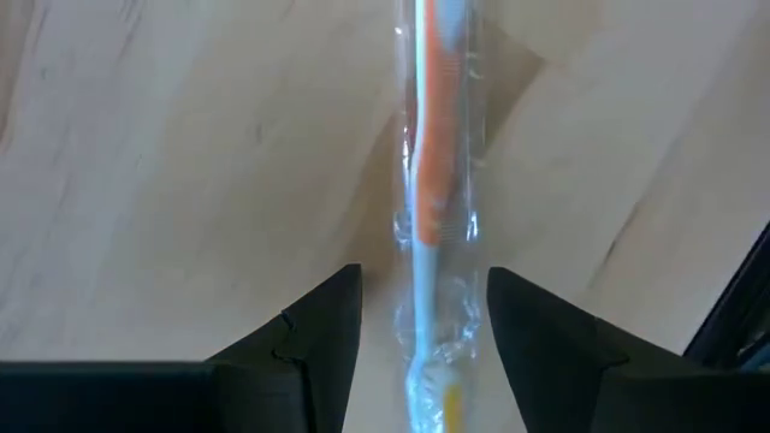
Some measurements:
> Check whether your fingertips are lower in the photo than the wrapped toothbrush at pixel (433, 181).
Yes.
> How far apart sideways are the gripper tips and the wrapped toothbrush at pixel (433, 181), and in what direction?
0.3 cm to the right.
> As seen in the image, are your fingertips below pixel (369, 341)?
No.
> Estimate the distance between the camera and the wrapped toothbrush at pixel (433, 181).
11.1 cm.
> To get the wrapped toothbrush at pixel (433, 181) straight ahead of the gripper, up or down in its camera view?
Up.
